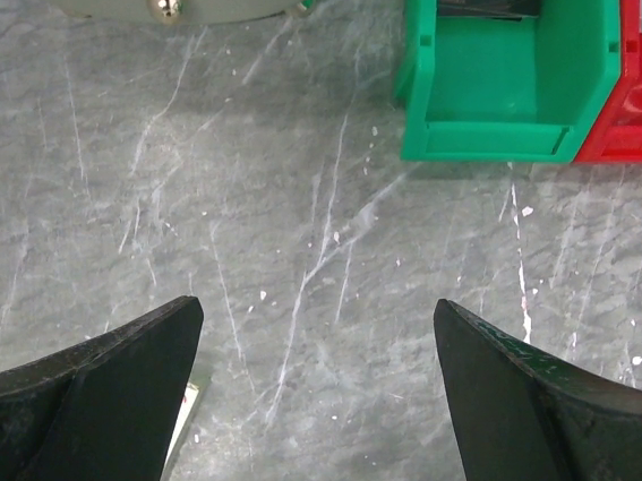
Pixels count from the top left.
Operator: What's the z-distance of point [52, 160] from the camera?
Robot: 32.0 cm.
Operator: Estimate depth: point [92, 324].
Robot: 31.4 cm.
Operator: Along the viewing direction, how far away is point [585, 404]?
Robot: 6.7 cm.
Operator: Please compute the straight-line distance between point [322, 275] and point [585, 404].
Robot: 25.8 cm.
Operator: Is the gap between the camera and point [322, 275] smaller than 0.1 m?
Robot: No.
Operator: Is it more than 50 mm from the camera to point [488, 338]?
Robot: Yes.
